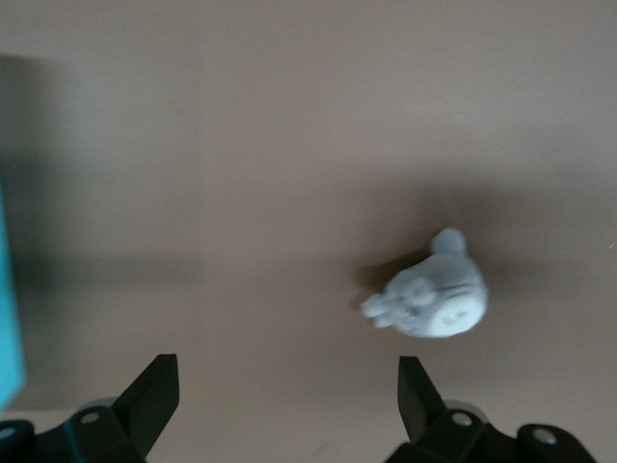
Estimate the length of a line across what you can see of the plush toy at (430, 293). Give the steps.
Actual span ≈ 7.6 cm
Opposite edges: (408, 269), (465, 331)
Apparent span = √((465 - 408)² + (331 - 269)²) = 84 px
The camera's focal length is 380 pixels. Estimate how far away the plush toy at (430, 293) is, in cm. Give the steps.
Depth = focal length · actual span / apparent span = 380 · 7.6 / 84 = 34.4 cm
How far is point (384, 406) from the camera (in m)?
0.43
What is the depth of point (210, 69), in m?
0.32
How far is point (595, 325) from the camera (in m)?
0.44
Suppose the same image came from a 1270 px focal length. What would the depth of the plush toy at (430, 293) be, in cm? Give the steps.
Depth = focal length · actual span / apparent span = 1270 · 7.6 / 84 = 114.9 cm
